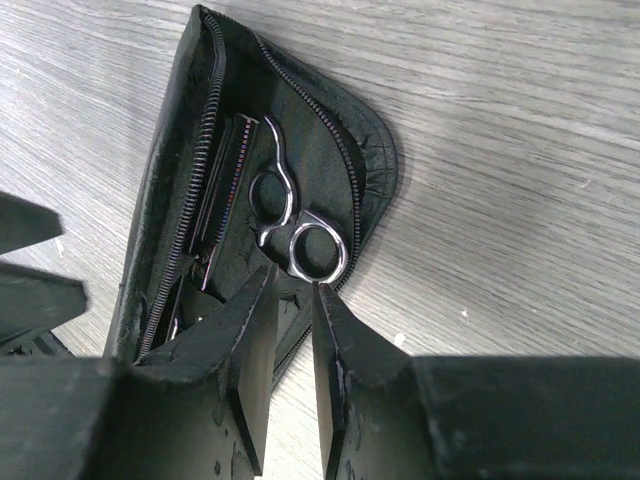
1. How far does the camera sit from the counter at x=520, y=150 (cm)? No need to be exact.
13
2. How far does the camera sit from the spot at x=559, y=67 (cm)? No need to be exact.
12
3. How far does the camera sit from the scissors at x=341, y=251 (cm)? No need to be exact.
17
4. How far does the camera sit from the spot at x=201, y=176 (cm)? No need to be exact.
18
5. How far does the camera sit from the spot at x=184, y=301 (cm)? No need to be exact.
19
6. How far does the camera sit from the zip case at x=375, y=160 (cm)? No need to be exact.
16
